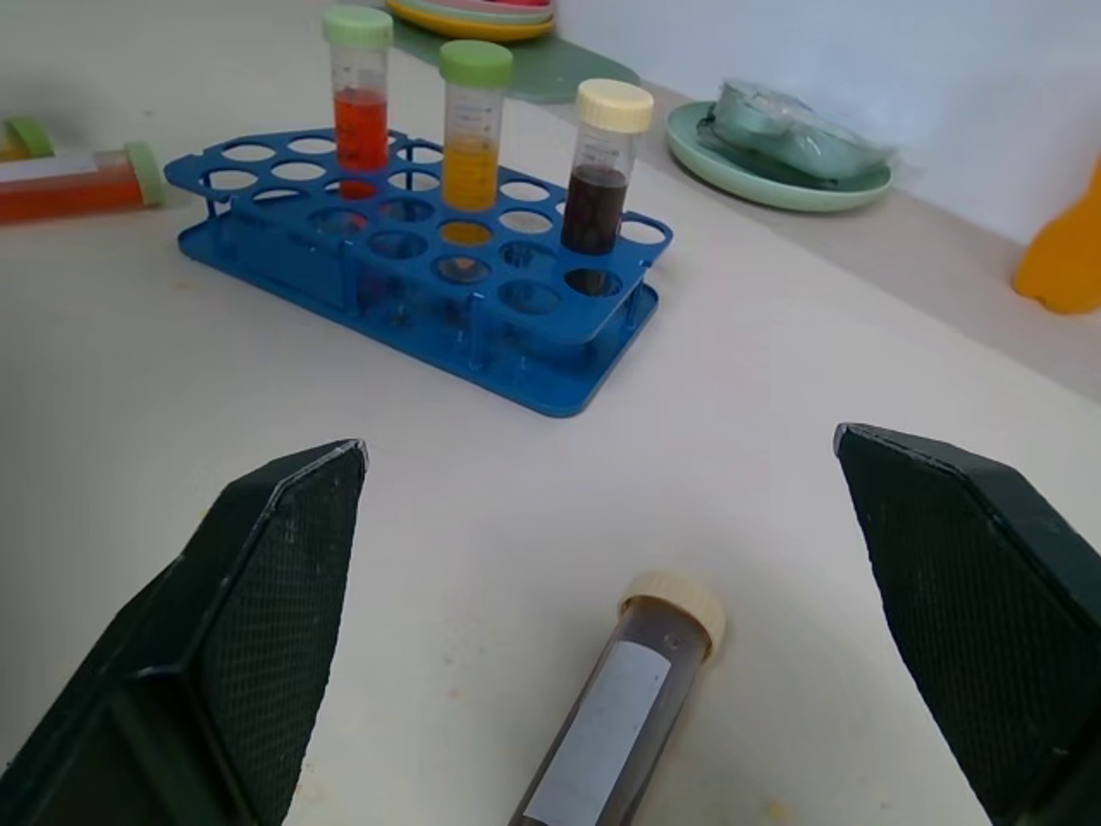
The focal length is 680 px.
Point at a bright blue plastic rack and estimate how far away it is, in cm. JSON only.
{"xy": [534, 319], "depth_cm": 27.9}
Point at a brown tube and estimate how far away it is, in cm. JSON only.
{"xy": [590, 782], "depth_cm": 16.4}
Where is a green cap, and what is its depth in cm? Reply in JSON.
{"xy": [479, 64], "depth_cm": 28.9}
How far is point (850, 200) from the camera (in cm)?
51.5
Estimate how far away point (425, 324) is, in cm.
32.7
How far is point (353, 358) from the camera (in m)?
0.315
